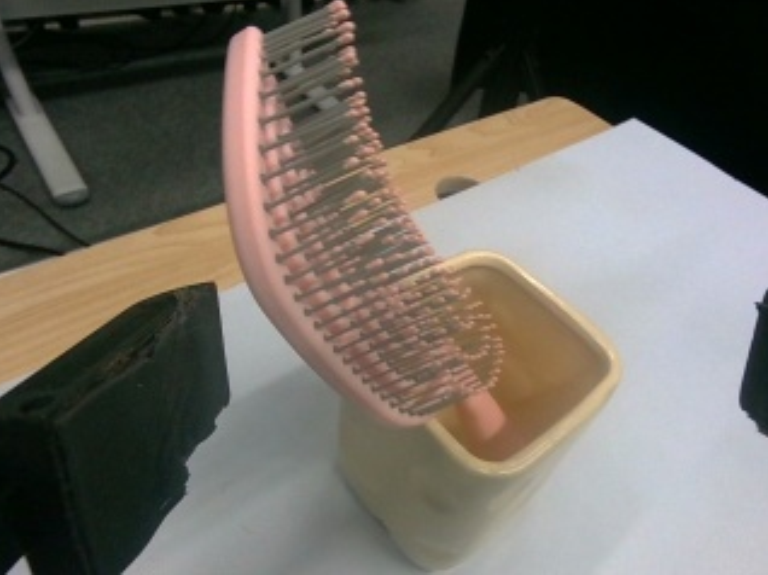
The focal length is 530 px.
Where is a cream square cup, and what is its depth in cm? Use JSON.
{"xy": [491, 477], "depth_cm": 15.5}
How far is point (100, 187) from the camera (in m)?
1.228
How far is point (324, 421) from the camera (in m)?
0.274
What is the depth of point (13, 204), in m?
1.147
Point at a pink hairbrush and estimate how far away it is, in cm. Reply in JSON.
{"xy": [339, 254], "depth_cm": 11.1}
